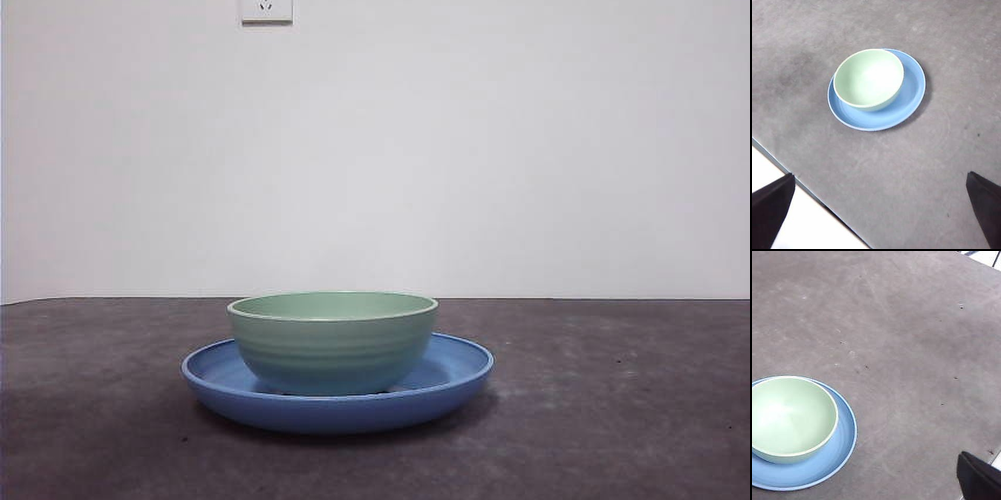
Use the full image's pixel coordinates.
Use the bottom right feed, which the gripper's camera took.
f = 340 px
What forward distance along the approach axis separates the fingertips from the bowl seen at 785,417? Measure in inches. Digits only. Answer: 14.1
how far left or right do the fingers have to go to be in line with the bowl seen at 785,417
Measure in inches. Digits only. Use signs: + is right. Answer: -3.0
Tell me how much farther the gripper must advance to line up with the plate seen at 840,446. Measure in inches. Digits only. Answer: 12.4
